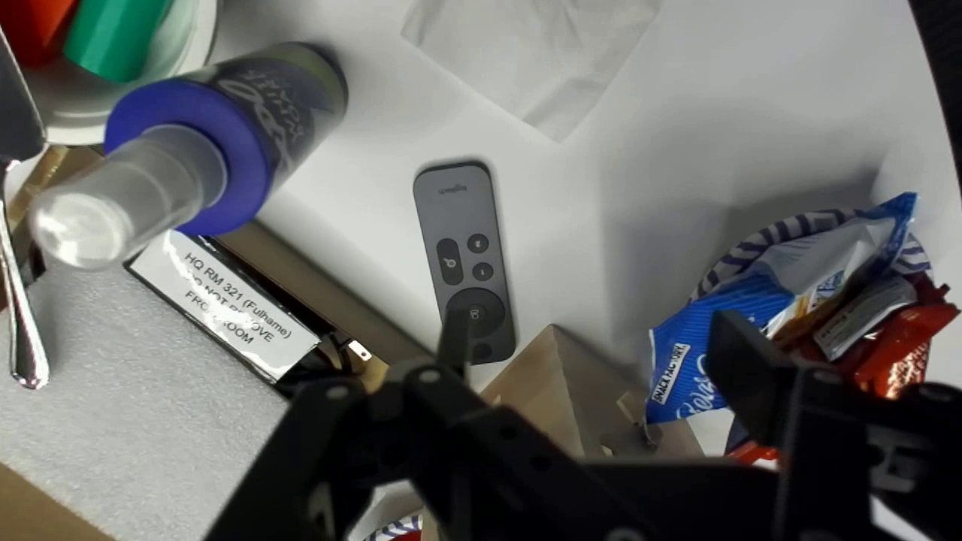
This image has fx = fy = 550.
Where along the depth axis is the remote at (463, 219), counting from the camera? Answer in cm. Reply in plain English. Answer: The distance between the lens and the remote at (463, 219) is 32.8cm.
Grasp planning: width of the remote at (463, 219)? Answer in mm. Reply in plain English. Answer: Side to side, the width of the remote at (463, 219) is about 46mm.
